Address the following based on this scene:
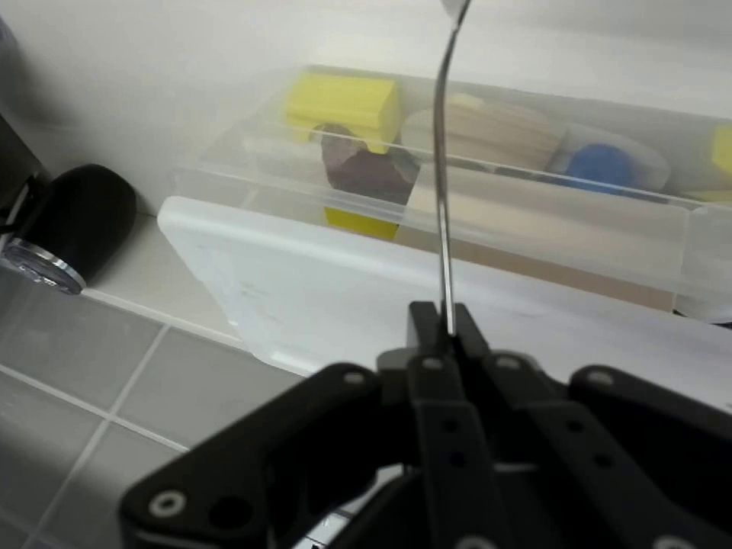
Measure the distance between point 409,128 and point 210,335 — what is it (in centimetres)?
29.3

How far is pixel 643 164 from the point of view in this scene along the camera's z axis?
0.297 m

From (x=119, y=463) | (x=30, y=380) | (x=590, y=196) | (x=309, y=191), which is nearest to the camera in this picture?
(x=309, y=191)

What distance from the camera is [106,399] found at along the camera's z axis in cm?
50.4

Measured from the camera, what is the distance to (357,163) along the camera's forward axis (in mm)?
329

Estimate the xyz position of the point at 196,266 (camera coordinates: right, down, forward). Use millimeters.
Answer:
(-101, -5, 328)

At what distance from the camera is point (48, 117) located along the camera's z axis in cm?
51.3

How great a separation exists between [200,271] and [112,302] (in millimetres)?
279

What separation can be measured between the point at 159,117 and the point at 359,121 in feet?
0.697

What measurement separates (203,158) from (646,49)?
214 millimetres

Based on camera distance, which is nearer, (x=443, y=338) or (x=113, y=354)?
(x=443, y=338)

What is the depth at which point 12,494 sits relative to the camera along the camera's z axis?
1.532ft

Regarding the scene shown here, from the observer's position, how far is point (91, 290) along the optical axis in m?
0.563

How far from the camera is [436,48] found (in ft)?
0.967

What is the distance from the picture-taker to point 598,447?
95 mm

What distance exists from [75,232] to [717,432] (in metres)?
0.537

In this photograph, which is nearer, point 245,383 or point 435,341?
point 435,341

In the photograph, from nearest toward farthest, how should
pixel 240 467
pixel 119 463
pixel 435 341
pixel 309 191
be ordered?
pixel 240 467 → pixel 435 341 → pixel 309 191 → pixel 119 463

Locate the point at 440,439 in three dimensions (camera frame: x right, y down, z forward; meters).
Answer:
(0.012, 0.028, 0.094)

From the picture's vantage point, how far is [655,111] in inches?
10.90

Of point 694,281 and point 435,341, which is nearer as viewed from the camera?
point 435,341

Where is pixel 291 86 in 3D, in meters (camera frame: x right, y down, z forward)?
(-0.044, -0.111, 0.330)

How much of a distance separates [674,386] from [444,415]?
0.596ft
